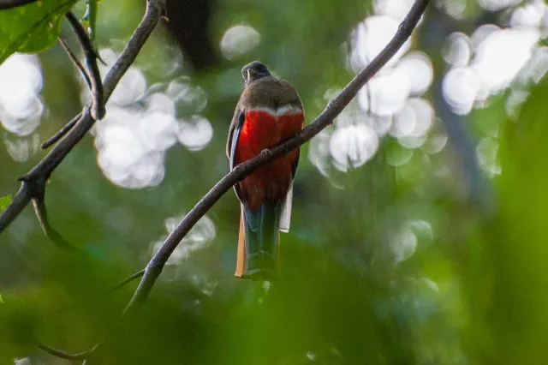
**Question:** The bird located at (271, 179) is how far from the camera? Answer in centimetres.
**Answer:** 120.5

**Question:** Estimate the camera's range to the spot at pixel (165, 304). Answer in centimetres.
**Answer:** 54.0

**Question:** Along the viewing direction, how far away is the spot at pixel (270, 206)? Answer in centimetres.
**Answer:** 121.2

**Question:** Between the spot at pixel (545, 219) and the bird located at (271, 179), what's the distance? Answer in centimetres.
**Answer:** 71.1

